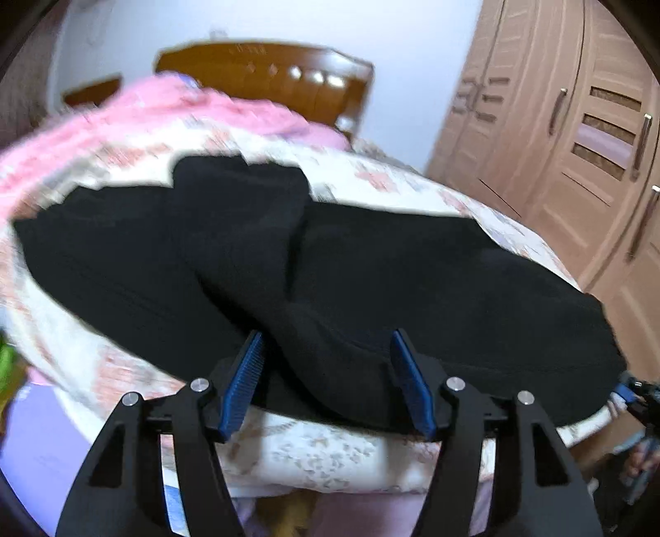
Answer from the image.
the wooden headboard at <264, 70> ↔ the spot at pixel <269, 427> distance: 1.957 m.
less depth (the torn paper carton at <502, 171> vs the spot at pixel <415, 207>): Can't see any torn paper carton.
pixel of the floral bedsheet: <136, 174>
